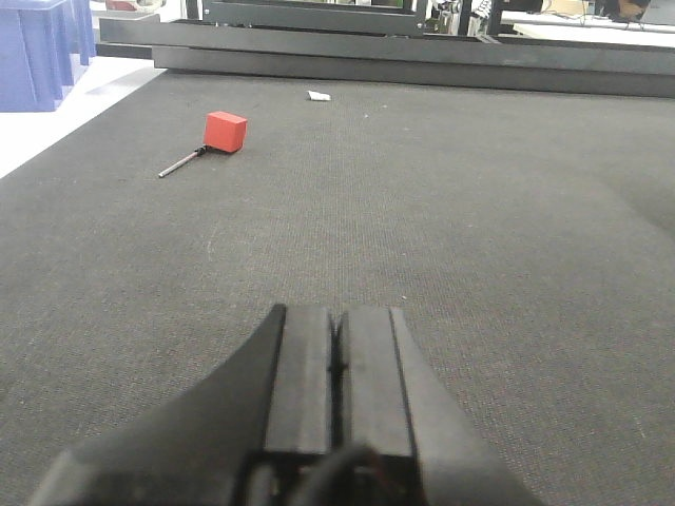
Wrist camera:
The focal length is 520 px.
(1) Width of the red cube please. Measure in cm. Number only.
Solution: 4.5
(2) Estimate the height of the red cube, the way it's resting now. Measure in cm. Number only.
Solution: 4.2
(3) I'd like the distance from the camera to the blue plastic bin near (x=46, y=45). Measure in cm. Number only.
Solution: 74.7
